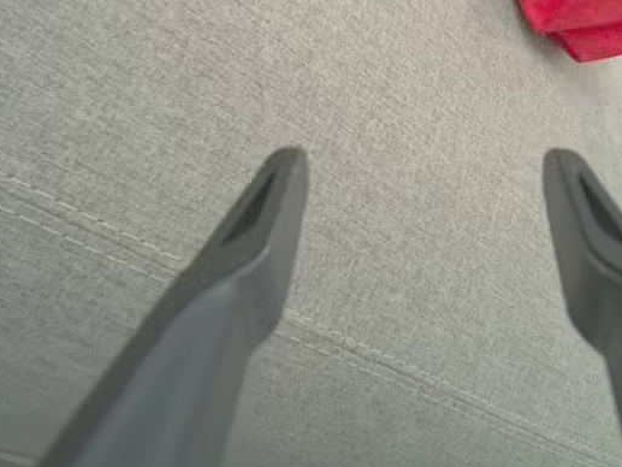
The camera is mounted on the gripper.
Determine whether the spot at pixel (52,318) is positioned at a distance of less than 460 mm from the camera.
Yes
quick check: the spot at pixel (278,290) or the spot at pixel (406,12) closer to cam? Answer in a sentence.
For the spot at pixel (278,290) versus the spot at pixel (406,12), closer to the camera is the spot at pixel (278,290).
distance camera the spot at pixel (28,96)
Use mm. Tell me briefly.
The spot at pixel (28,96) sits 167 mm from the camera.
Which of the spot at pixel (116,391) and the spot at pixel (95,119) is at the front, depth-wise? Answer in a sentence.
Of the two, the spot at pixel (116,391) and the spot at pixel (95,119), the one nearest the camera is the spot at pixel (116,391).
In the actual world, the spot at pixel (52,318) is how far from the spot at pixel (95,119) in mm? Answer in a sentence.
A straight line from the spot at pixel (52,318) to the spot at pixel (95,119) would be 63 mm long.
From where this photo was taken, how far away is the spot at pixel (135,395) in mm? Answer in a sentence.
The spot at pixel (135,395) lies at roughly 68 mm from the camera.
